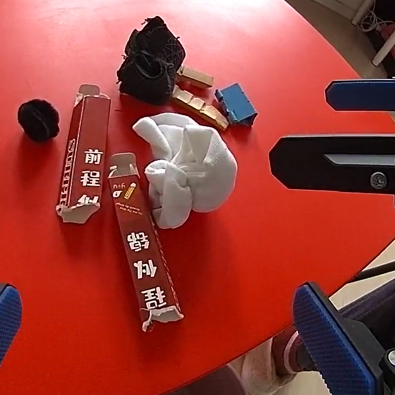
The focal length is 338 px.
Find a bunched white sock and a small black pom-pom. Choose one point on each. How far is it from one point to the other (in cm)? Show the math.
Bunched white sock: at (190, 170), depth ≈ 16.0 cm
Small black pom-pom: at (39, 119), depth ≈ 17.3 cm
Offset across the image ≈ 8.5 cm
Depth offset = 17.3 − 16.0 = 1.3 cm
Straight-line distance = √(offset across the image² + depth offset²) = √(8.5² + 1.3²) = 8.6 cm
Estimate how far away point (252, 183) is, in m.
0.213
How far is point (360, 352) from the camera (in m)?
0.069
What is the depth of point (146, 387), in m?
0.140
